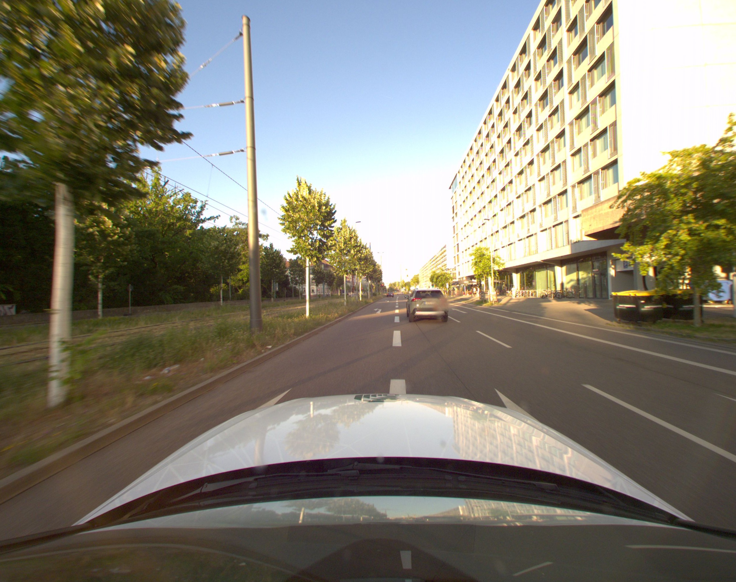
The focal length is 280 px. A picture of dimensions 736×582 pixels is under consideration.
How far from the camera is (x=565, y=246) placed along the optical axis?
86.0 feet

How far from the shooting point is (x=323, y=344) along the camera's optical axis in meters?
7.88

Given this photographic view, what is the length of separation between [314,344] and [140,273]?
3327cm

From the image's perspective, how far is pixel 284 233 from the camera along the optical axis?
13361 mm

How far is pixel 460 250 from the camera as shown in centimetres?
7818

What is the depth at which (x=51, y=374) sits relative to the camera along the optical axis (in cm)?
415

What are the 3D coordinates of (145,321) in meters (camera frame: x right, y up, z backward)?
(-11.85, -1.65, -14.36)

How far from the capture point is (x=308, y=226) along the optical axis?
508 inches

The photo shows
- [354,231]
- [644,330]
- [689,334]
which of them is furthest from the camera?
[354,231]

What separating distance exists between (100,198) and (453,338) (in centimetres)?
839

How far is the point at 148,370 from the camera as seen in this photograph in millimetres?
4957

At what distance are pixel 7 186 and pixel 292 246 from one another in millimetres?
9392

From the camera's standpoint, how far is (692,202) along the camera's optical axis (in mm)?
9107

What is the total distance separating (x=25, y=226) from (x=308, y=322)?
25353 mm

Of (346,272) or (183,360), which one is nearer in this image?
(183,360)

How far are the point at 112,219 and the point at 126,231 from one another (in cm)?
1360

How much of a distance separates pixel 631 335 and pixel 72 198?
13841mm

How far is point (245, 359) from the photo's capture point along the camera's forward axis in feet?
19.1

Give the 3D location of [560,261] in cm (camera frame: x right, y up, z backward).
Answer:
(2079, 310, -3052)

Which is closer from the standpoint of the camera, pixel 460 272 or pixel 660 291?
pixel 660 291

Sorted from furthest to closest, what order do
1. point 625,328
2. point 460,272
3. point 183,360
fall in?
point 460,272
point 625,328
point 183,360

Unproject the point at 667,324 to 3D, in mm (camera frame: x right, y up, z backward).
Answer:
(10467, -1249, -9804)

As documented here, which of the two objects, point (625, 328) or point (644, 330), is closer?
point (644, 330)
